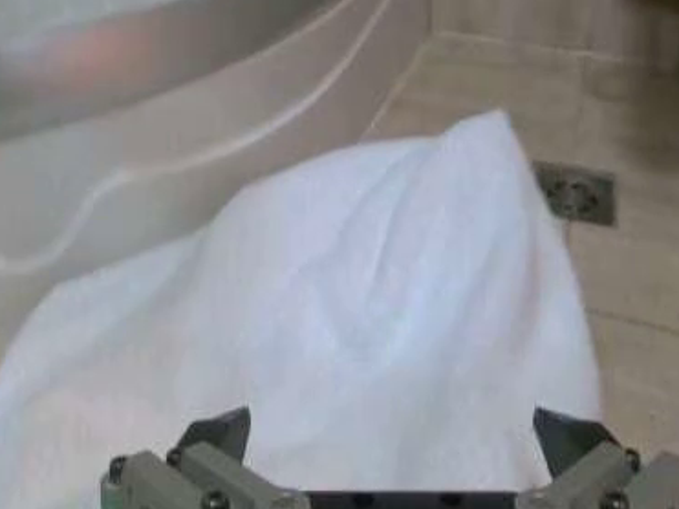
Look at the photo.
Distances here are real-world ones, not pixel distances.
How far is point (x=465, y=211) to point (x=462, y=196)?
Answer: 0.7 cm
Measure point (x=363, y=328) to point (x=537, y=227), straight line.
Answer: 12.2 cm
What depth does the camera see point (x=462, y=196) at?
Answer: 37.7 cm
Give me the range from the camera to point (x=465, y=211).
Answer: 37.6 cm
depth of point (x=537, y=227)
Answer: 38.1 cm
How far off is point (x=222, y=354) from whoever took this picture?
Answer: 38.9 cm
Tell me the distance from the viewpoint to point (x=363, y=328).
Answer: 37.6 cm
